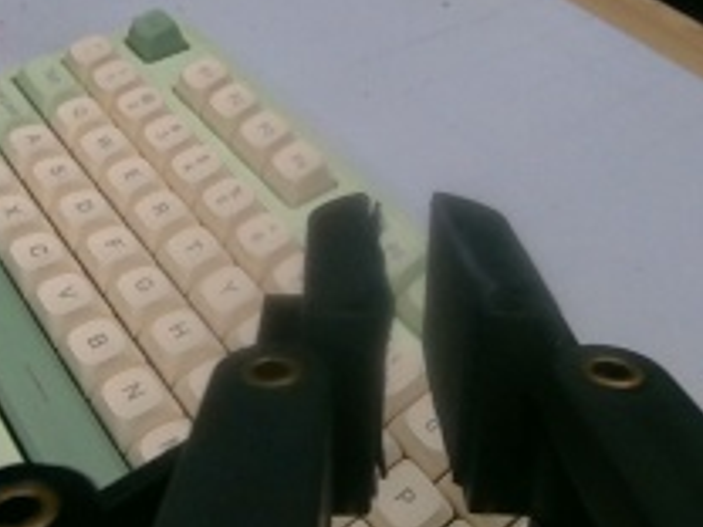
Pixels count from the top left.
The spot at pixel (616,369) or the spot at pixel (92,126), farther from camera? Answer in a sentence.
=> Measured from the camera, the farther of the spot at pixel (616,369) and the spot at pixel (92,126) is the spot at pixel (92,126).
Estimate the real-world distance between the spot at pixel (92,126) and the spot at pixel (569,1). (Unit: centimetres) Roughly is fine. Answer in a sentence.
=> The Euclidean distance from the spot at pixel (92,126) to the spot at pixel (569,1) measures 30cm.
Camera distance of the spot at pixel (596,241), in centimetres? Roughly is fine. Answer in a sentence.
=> Looking through the camera, the spot at pixel (596,241) is about 29cm away.
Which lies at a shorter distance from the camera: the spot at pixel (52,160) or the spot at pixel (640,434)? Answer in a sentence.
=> In the comparison between the spot at pixel (52,160) and the spot at pixel (640,434), the closer to the camera is the spot at pixel (640,434).
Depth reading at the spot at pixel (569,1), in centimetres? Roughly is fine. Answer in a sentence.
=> The camera depth at the spot at pixel (569,1) is 43cm.
